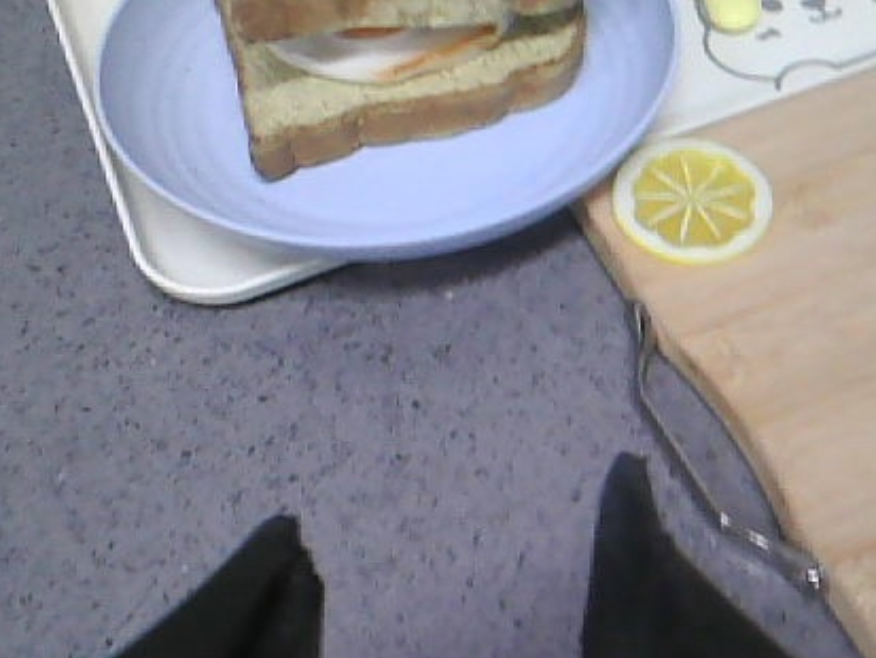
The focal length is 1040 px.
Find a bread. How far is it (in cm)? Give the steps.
Pixel: (306, 119)
Edge pixels: (235, 72), (543, 103)
Apparent size = √((543 − 235)² + (103 − 72)²) = 310 px
Physical size ≈ 12.0 cm
Distance = focal length × physical size ÷ apparent size = 1040 × 12.0 ÷ 310 = 40.3 cm
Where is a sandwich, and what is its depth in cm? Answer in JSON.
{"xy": [387, 18], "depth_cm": 37.5}
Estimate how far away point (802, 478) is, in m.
0.318
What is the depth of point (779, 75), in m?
0.433
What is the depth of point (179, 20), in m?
0.443
